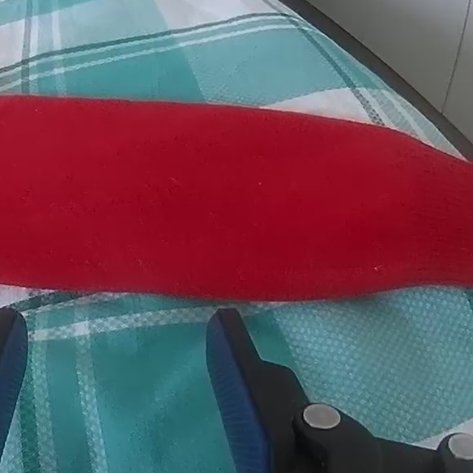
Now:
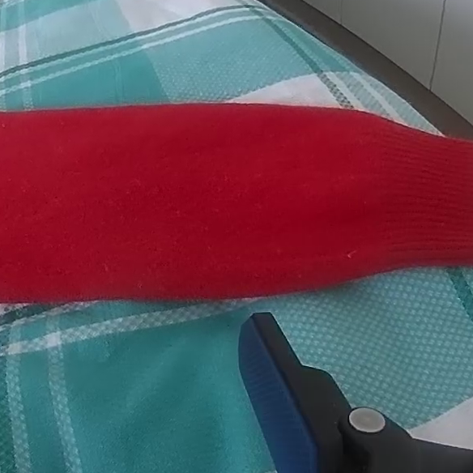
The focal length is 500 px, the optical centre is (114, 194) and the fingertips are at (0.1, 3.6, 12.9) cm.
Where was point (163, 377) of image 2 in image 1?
[193, 374]
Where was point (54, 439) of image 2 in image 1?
[80, 429]
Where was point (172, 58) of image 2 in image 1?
[209, 59]
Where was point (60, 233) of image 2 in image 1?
[92, 223]
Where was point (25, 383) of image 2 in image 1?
[52, 371]
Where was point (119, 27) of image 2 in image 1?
[155, 22]
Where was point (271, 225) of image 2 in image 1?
[303, 233]
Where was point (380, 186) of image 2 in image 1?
[408, 205]
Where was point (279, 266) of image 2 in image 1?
[309, 274]
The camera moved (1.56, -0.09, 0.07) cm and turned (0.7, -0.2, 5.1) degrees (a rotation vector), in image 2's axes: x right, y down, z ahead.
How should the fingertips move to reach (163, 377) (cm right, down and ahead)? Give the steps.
Match in image 1: (193, 374)
Lens distortion: noticeable, but triangulation still works here
With the camera's turn undone = (193, 374) rotated by (-0.7, 0.2, -5.1) degrees = (211, 373)
Parallax in x = 211 − 163 = 48 px
Pixels from centre = 211 − 114 = 97 px
Depth = (focal length × move right − pixels from centre × move ahead) / parallax = (500 × 1.56 − 97 × 0.07) / 48 = (780 − 6.79) / 48 = 773.21 / 48 = 16.1 cm
Right of the camera ≈ 1.6 cm
Down from the camera ≈ 6.2 cm
Offset = (right, down, depth) − fingertips = (1.6, 6.2, 16.1) − (0.1, 3.6, 12.9) = (1.5, 2.6, 3.2) cm
If I closed now, would that point be between the fingertips? no
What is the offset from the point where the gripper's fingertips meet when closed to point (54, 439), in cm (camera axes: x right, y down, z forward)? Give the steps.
Match in image 1: (80, 429)
Lens distortion: too large to triangulate
Depth by eye ≈ 14.8 cm
Right of the camera ≈ -2.0 cm
Down from the camera ≈ 8.0 cm
Offset = (right, down, depth) − fingertips = (-2.0, 8.0, 14.8) − (0.1, 3.6, 12.9) = (-2.1, 4.4, 1.9) cm
If I closed now, would that point be between the fingertips? no
